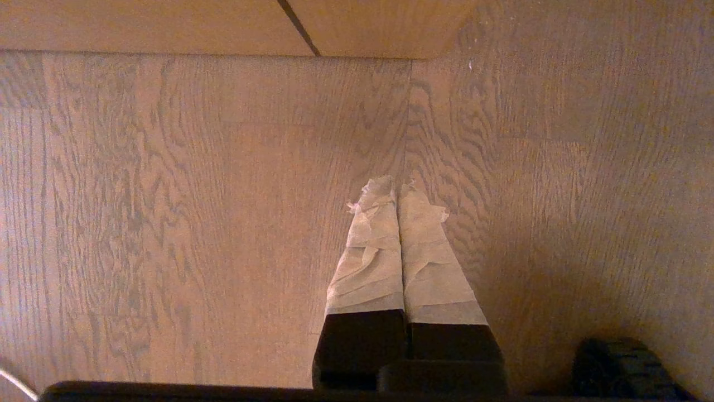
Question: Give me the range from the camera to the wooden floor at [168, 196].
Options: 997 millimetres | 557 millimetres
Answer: 557 millimetres

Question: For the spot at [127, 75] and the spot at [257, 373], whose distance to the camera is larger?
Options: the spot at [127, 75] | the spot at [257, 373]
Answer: the spot at [257, 373]

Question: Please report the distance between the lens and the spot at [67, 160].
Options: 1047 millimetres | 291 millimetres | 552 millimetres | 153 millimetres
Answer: 552 millimetres

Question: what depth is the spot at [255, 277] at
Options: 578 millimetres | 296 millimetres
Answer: 578 millimetres

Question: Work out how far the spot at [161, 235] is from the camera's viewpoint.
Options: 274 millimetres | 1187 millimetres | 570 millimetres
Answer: 570 millimetres

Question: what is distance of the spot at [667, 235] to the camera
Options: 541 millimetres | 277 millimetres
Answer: 541 millimetres

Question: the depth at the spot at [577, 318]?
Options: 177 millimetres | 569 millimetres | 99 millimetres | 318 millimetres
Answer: 569 millimetres

